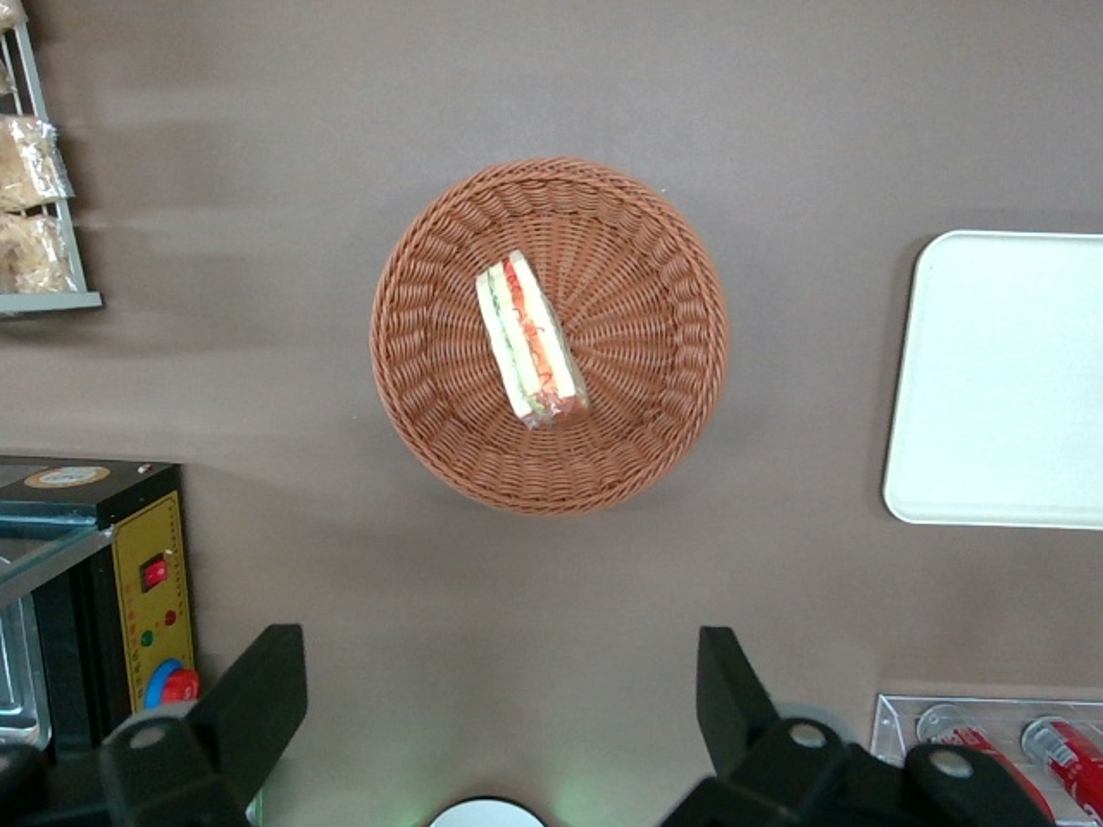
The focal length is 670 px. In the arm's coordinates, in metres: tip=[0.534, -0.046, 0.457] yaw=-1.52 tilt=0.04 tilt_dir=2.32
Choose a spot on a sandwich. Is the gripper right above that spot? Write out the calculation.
Sandwich: at (542, 379)
Going straight down, the gripper lands at: (551, 407)
Gap right in the image ≈ -0.007 m
Gap up in the image ≈ 0.019 m
Image right, in the arm's axes = (cos(yaw), sin(yaw)) = (cos(-1.52), sin(-1.52)) = (0.051, -0.999)
Image up, in the arm's axes = (-sin(yaw), cos(yaw)) = (0.999, 0.051)
Move = gap right * image right + gap up * image up = -0.007 * (0.051, -0.999) + 0.019 * (0.999, 0.051) = (0.019, 0.008) m
New position = tip + move = (0.534, -0.046) + (0.019, 0.008) = (0.553, -0.038) m
Distance to move = sqrt(0.019^2 + 0.008^2) = 0.021 m
Lined up (within 0.02 m)? 0.021 >= 0.02, so no
